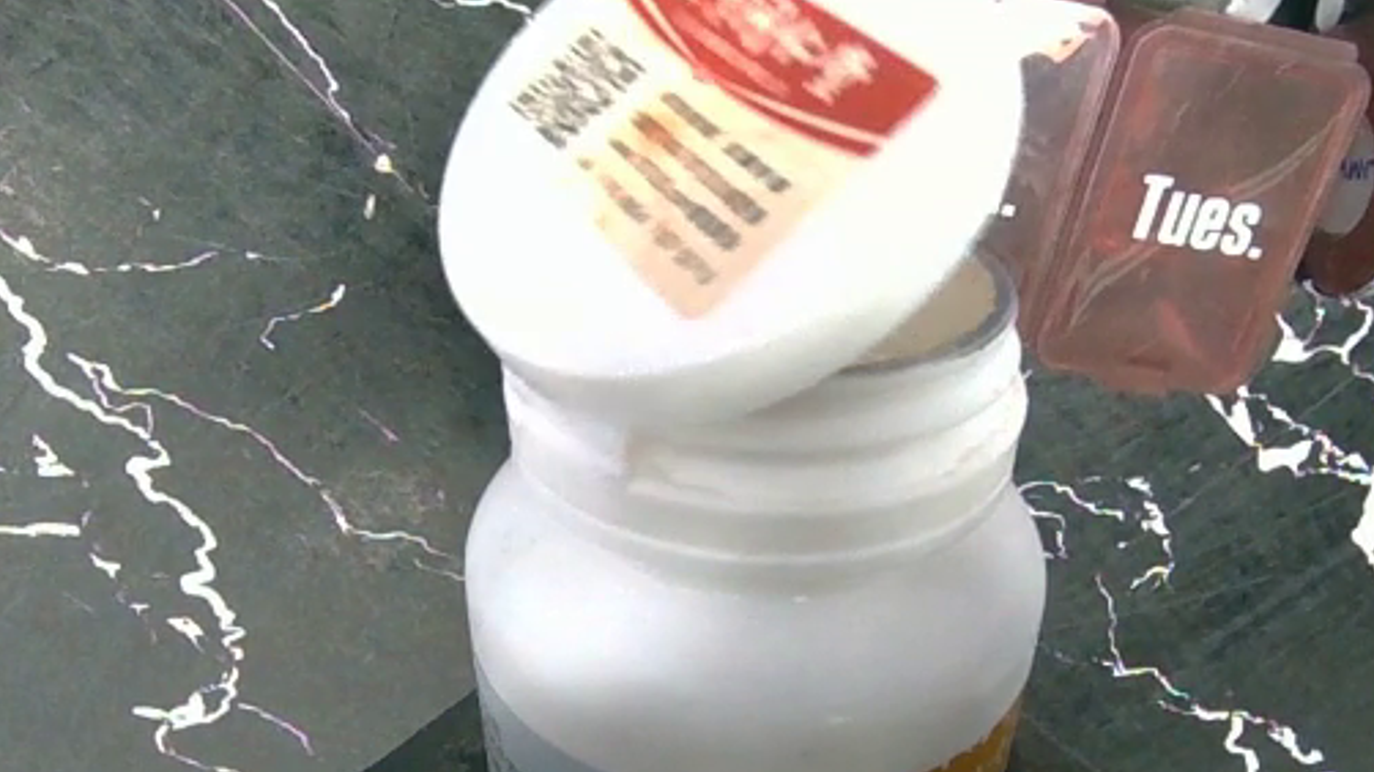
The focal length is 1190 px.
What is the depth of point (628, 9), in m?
0.080
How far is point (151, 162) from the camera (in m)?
0.135
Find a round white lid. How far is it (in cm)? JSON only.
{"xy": [663, 140], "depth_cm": 7.5}
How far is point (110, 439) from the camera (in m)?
0.153
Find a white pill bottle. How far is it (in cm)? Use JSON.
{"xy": [759, 565], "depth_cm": 8.0}
